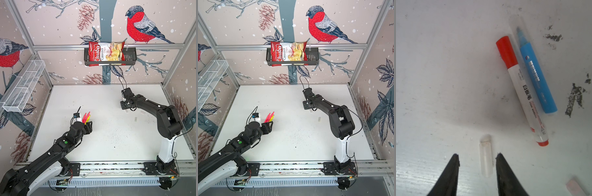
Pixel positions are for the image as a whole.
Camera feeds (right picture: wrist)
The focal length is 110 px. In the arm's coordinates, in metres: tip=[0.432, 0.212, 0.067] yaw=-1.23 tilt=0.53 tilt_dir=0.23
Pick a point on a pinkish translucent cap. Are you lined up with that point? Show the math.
Pinkish translucent cap: pixel (574, 186)
Where the gripper would land: (474, 138)
Gap right in the image ≈ 0.143 m
Gap up in the image ≈ -0.067 m
Image right, in the arm's axes = (cos(yaw), sin(yaw)) = (cos(-1.23), sin(-1.23)) = (0.334, -0.942)
Image up, in the arm's axes = (-sin(yaw), cos(yaw)) = (0.942, 0.334)
Move = gap right × image right + gap up × image up = 0.143 × (0.334, -0.942) + (-0.067) × (0.942, 0.334) = (-0.015, -0.157) m
New position = tip + move = (0.432, 0.212) + (-0.015, -0.157) = (0.417, 0.055) m
Distance to move = √((-0.015)² + (-0.157)²) = 0.158 m
Lined up (within 0.02 m)? 0.158 ≥ 0.02, so no
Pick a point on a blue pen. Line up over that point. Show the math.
Blue pen: pixel (537, 76)
Where the gripper would land: (474, 138)
Gap right in the image ≈ 0.085 m
Gap up in the image ≈ 0.079 m
Image right, in the arm's axes = (cos(yaw), sin(yaw)) = (cos(-1.23), sin(-1.23)) = (0.334, -0.942)
Image up, in the arm's axes = (-sin(yaw), cos(yaw)) = (0.942, 0.334)
Move = gap right × image right + gap up × image up = 0.085 × (0.334, -0.942) + 0.079 × (0.942, 0.334) = (0.103, -0.054) m
New position = tip + move = (0.432, 0.212) + (0.103, -0.054) = (0.535, 0.158) m
Distance to move = √(0.103² + (-0.054)²) = 0.116 m
Lined up before moving (within 0.02 m)? 0.116 ≥ 0.02, so no
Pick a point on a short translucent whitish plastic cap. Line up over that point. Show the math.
Short translucent whitish plastic cap: pixel (486, 157)
Where the gripper would land: (474, 138)
Gap right in the image ≈ 0.016 m
Gap up in the image ≈ -0.024 m
Image right, in the arm's axes = (cos(yaw), sin(yaw)) = (cos(-1.23), sin(-1.23)) = (0.334, -0.942)
Image up, in the arm's axes = (-sin(yaw), cos(yaw)) = (0.942, 0.334)
Move = gap right × image right + gap up × image up = 0.016 × (0.334, -0.942) + (-0.024) × (0.942, 0.334) = (-0.017, -0.023) m
New position = tip + move = (0.432, 0.212) + (-0.017, -0.023) = (0.415, 0.189) m
Distance to move = √((-0.017)² + (-0.023)²) = 0.029 m
Lined up before moving (within 0.02 m)? 0.029 ≥ 0.02, so no
